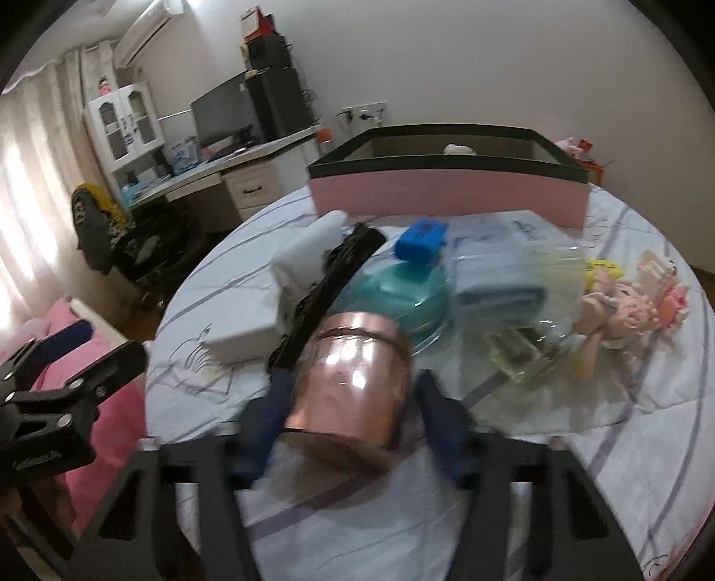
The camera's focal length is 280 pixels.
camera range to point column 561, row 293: 8.0 centimeters.
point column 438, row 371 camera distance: 12.2 centimeters.
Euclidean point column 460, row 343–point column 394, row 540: 9.6 centimeters.
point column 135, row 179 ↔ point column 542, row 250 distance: 254.3 centimeters.
